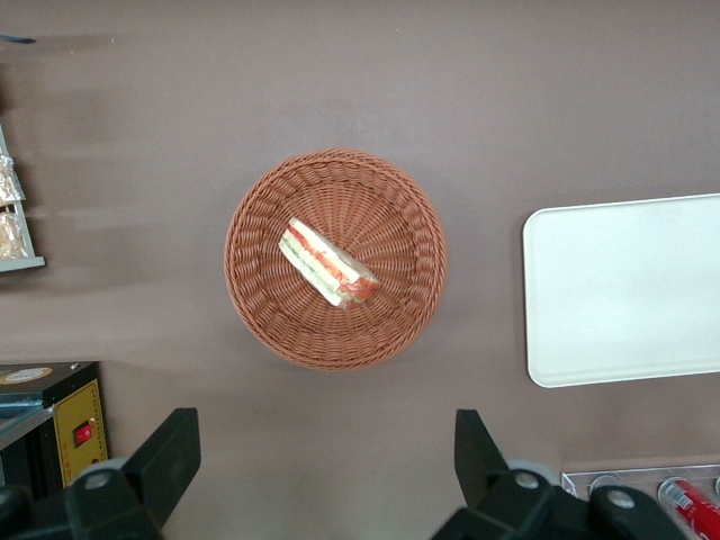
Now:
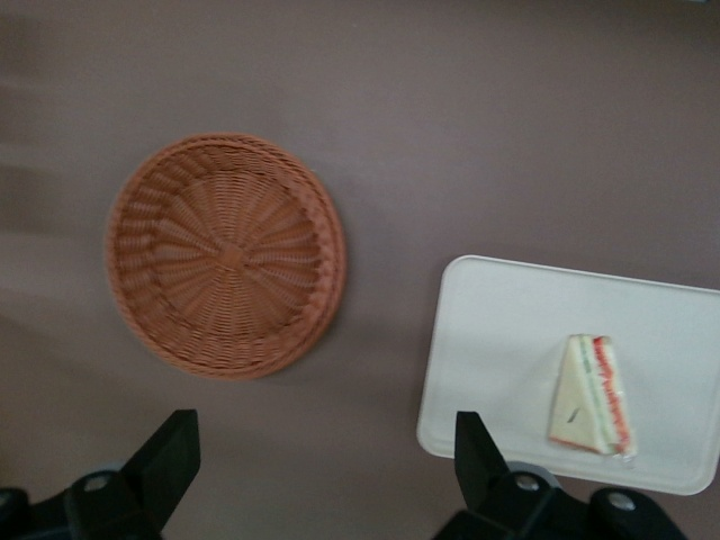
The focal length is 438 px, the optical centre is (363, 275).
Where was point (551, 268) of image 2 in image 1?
[612, 204]
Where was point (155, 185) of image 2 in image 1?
[256, 212]
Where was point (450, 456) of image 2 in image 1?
[559, 386]
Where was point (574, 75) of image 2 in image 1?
[598, 32]
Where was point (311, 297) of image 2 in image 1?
[414, 278]
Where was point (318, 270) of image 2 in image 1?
[416, 253]
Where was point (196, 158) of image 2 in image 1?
[289, 179]
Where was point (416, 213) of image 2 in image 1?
[487, 183]
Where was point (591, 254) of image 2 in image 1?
[643, 184]
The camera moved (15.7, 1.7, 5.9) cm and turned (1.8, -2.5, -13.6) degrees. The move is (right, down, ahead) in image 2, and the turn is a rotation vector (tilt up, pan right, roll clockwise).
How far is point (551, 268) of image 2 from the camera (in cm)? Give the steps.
Same point in image 1: (612, 204)
Lens distortion: small
Corrected for the turn = (612, 204) rotated by (-1.8, 2.5, 13.6) degrees = (646, 280)
Shift in x = 646 - 551 = 95 px
Pixels from centre = 646 - 363 = 283 px
Depth = (focal length * move right - pixels from centre * move ahead) / shift = (438 * 15.7 - 283 * 5.9) / 95 = (6876.6 - 1669.7) / 95 = 5206.9 / 95 = 54.8 cm
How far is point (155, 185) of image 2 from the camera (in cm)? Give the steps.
Same point in image 1: (256, 212)
Lens distortion: small
Corrected for the turn = (256, 212) rotated by (-1.8, 2.5, 13.6) degrees = (292, 206)
Shift in x = 292 - 155 = 137 px
Pixels from centre = 292 - 363 = -71 px
Depth = (focal length * move right - pixels from centre * move ahead) / shift = (438 * 15.7 - (-71) * 5.9) / 137 = (6876.6 - (-418.9)) / 137 = 7295.5 / 137 = 53.3 cm
